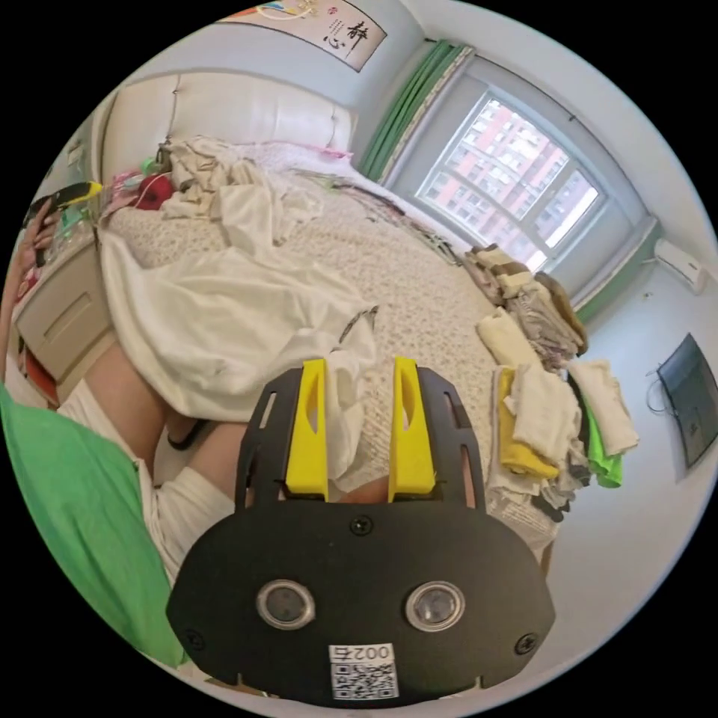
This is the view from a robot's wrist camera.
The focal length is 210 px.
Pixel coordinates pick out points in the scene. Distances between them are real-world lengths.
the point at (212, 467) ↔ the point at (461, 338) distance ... 669 mm
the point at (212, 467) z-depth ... 226 mm
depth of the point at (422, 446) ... 70 mm
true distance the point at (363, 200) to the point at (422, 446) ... 1402 mm
